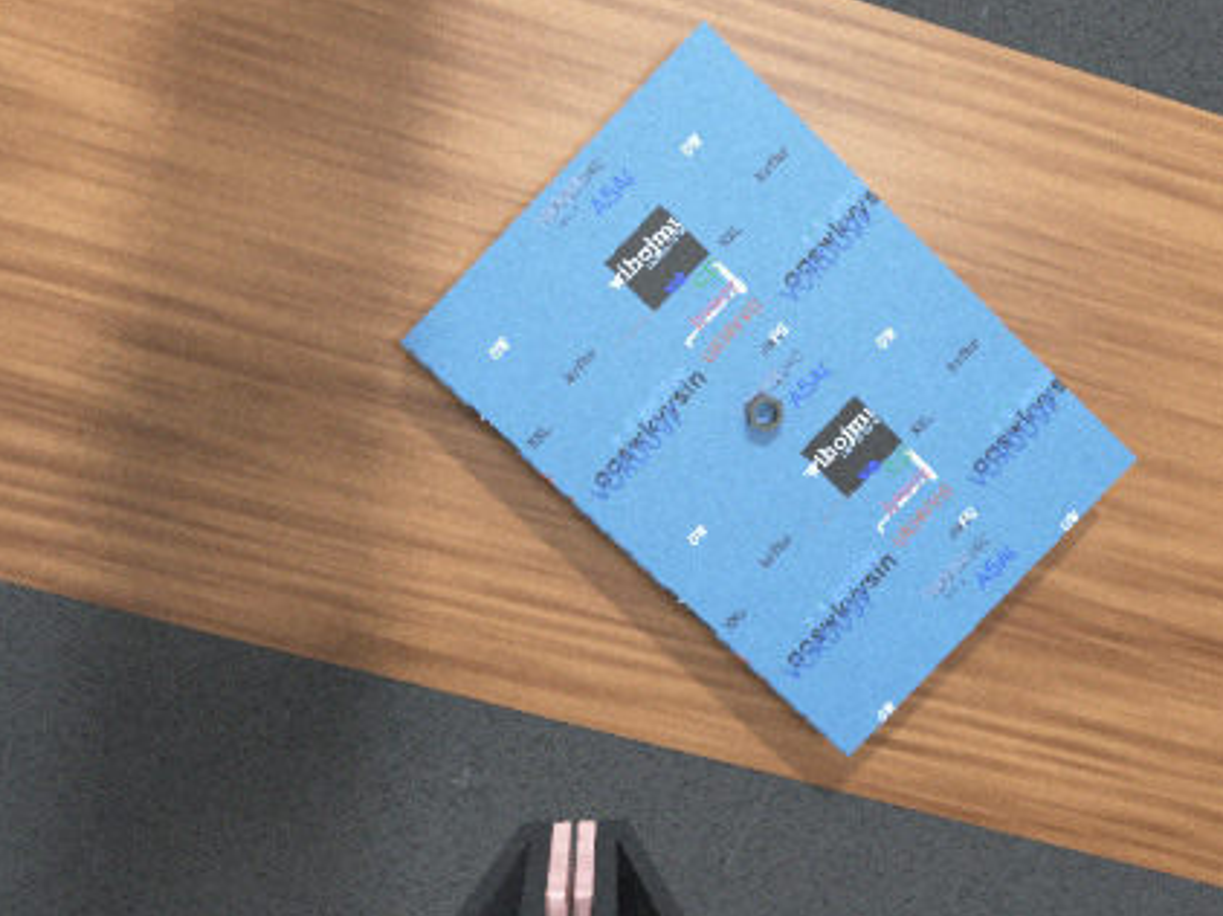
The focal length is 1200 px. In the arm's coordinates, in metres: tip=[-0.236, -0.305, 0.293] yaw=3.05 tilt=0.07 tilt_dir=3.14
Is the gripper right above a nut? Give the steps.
Nut: at (752, 413)
Where the gripper would land: (548, 519)
Offset right in the image ~ 0.057 m
Offset up in the image ~ 0.033 m
Image right, in the arm's axes = (cos(yaw), sin(yaw)) = (cos(3.05), sin(3.05)) = (-0.996, 0.091)
Image up, in the arm's axes = (-sin(yaw), cos(yaw)) = (-0.091, -0.996)
Move = offset right * image right + offset up * image up = 0.057 * (-0.996, 0.091) + 0.033 * (-0.091, -0.996) = (-0.060, -0.028) m
Target = tip + move = (-0.236, -0.305) + (-0.060, -0.028) = (-0.296, -0.333) m
Length of the move = sqrt((-0.060)**2 + (-0.028)**2) = 0.066 m
Lined up (within 0.02 m)? 0.066 >= 0.02, so no
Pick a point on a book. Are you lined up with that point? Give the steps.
Book: at (804, 314)
Where the gripper would land: (548, 519)
Offset right in the image ~ 0.074 m
Offset up in the image ~ 0.060 m
Image right, in the arm's axes = (cos(yaw), sin(yaw)) = (cos(3.05), sin(3.05)) = (-0.996, 0.091)
Image up, in the arm's axes = (-sin(yaw), cos(yaw)) = (-0.091, -0.996)
Move = offset right * image right + offset up * image up = 0.074 * (-0.996, 0.091) + 0.060 * (-0.091, -0.996) = (-0.079, -0.053) m
Target = tip + move = (-0.236, -0.305) + (-0.079, -0.053) = (-0.315, -0.358) m
Length of the move = sqrt((-0.079)**2 + (-0.053)**2) = 0.095 m
Lined up (within 0.02 m)? 0.095 >= 0.02, so no
